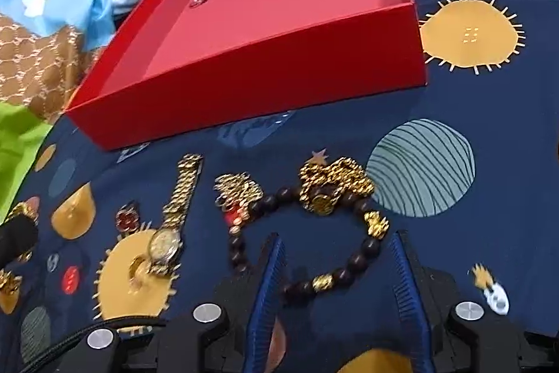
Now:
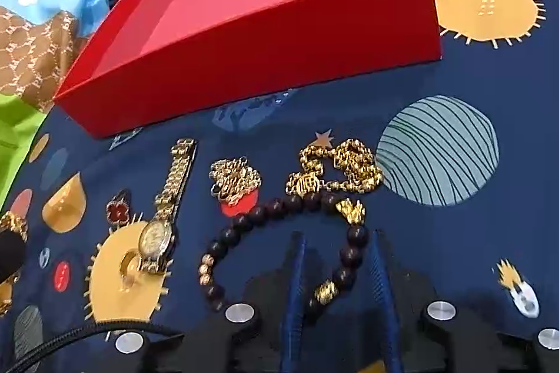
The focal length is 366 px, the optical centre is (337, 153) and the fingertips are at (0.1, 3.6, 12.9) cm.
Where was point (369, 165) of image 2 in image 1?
[360, 180]
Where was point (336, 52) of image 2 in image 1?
[331, 79]
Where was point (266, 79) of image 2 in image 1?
[267, 101]
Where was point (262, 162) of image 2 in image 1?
[263, 177]
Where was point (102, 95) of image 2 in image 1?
[110, 111]
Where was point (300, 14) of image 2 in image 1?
[298, 45]
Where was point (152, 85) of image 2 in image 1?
[161, 104]
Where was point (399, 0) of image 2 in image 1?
[388, 33]
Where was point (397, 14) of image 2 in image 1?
[386, 45]
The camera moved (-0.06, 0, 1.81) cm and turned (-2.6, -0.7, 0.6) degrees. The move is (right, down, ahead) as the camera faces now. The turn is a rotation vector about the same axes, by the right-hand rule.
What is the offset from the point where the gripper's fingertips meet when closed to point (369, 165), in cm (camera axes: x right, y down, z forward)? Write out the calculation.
In image 1: (360, 180)
Lens distortion: small
With the camera's turn undone = (360, 180) rotated by (2.6, 0.7, -0.6) degrees = (365, 163)
Shift in x = 365 - 369 = -4 px, too small to triangulate
Estimated depth ≈ 14.8 cm
Right of the camera = (x - centre x) · depth / focal length = (369 - 337) · 14.8 / 366 = 1.3 cm
Down from the camera = (y - centre y) · depth / focal length = (165 - 153) · 14.8 / 366 = 0.5 cm
From the fingertips = (right, down, depth) - fingertips = (1.3, 0.5, 14.8) - (0.1, 3.6, 12.9) = (1.2, -3.1, 1.9) cm
Would closing now pinch that exact spot? no
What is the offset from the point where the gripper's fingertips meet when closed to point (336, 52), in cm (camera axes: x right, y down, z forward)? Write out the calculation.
In image 1: (331, 79)
Lens distortion: small
With the camera's turn undone = (331, 79) rotated by (2.6, 0.7, -0.6) degrees = (335, 62)
Shift in y = 62 - 52 = 10 px
Pixels from centre = 62 - 153 = -91 px
Depth = (focal length · move down - pixels from centre · move ahead) / shift = (366 · 0 - (-91) · 1.81) / 10 = (0 - (-164.71)) / 10 = 164.71 / 10 = 16.5 cm
Right of the camera ≈ -0.1 cm
Down from the camera ≈ -4.7 cm
From the fingertips = (right, down, depth) - fingertips = (-0.1, -4.7, 16.5) - (0.1, 3.6, 12.9) = (-0.2, -8.3, 3.6) cm
Would closing now pinch that exact spot? no
